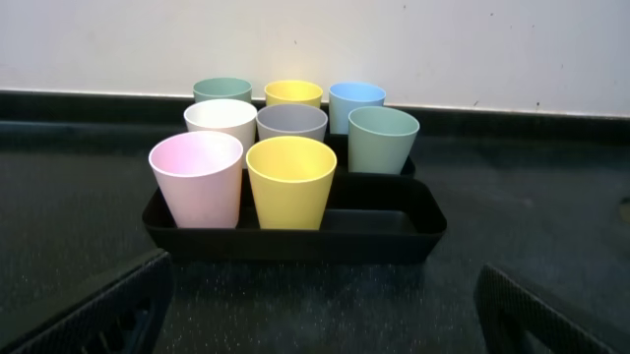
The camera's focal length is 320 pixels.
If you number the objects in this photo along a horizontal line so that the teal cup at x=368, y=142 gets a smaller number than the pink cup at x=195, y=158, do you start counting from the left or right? right
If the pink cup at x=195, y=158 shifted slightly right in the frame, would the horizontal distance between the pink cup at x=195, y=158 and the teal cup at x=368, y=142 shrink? yes
